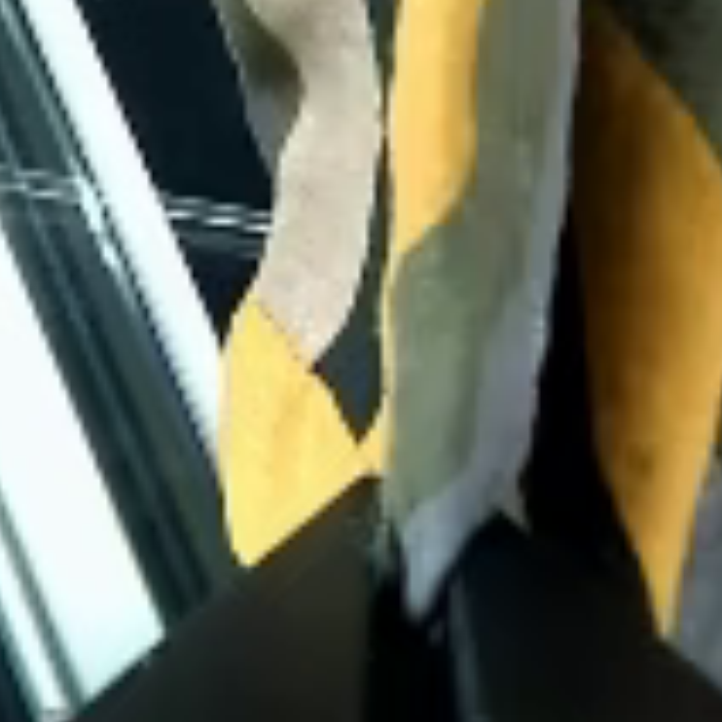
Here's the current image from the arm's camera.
(1) What's the distance from my viewpoint to the surface at (119, 10)?
Solution: 0.398 m
(2) distance from camera to the surface at (57, 44)?
Solution: 0.404 m
(3) Give the depth of the surface at (173, 119) relative to the camera.
Solution: 0.396 m
(4) Tell me the distance between the surface at (105, 316) and the surface at (119, 10).
Solution: 0.079 m
(5) Please tell me the depth of the surface at (105, 316) as seen from the camera.
Solution: 0.406 m
(6) depth from camera for the surface at (221, 146)
Solution: 0.393 m
(7) What's the z-distance of the surface at (139, 146) from the camera?
Solution: 0.399 m
